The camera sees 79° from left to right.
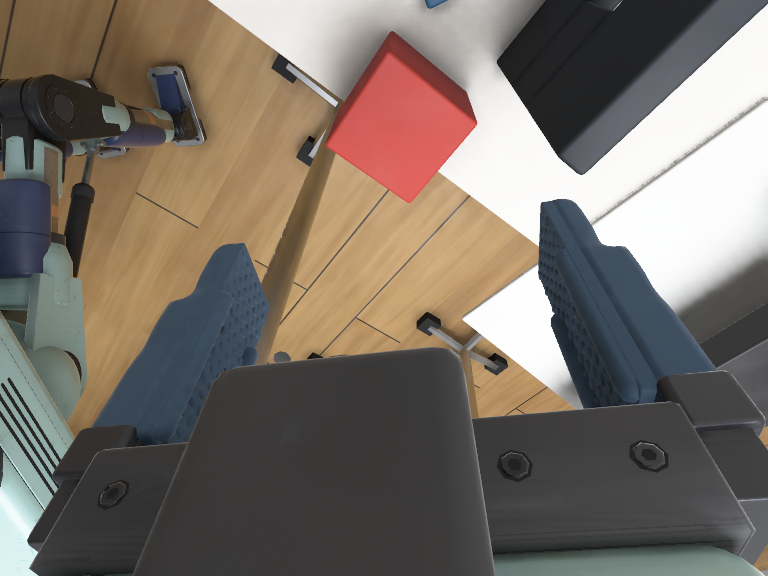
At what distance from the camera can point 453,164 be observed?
1.065 ft

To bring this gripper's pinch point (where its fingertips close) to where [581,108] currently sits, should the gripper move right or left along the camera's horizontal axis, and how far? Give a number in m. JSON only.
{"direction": "right", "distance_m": 0.067}

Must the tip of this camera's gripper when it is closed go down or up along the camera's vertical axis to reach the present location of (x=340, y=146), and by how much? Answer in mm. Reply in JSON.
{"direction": "up", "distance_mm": 68}

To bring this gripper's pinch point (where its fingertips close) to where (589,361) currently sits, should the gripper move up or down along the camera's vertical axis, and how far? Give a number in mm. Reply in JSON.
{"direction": "down", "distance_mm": 28}

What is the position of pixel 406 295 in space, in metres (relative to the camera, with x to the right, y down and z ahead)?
(0.062, 0.021, 1.285)

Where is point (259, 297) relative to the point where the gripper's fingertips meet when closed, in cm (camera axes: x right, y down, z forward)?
(-4.6, 1.3, 0.4)

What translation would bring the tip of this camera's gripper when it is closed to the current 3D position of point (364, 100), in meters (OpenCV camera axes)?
(-0.013, -0.087, 0.085)

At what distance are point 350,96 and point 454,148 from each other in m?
0.073

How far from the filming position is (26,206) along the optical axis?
567 millimetres

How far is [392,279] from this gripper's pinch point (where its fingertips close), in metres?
1.097

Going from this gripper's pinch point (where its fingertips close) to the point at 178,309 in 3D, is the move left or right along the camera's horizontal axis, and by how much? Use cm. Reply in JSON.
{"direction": "left", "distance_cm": 5.9}

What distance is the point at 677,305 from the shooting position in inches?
15.10

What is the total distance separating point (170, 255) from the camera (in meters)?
1.239

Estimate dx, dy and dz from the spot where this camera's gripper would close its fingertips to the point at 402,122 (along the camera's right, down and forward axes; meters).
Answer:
(0.007, -0.078, 0.091)

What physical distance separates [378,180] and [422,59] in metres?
0.075

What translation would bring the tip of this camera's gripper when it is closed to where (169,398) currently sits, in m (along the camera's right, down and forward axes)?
(-0.050, 0.034, -0.055)

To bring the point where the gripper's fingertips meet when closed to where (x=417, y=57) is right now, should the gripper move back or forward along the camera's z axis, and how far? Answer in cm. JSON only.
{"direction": "forward", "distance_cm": 10.8}

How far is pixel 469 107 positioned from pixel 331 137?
0.259 feet

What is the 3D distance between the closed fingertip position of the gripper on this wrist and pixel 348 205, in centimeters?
99.1

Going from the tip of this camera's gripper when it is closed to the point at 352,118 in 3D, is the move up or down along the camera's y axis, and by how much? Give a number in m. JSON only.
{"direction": "up", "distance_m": 0.080}
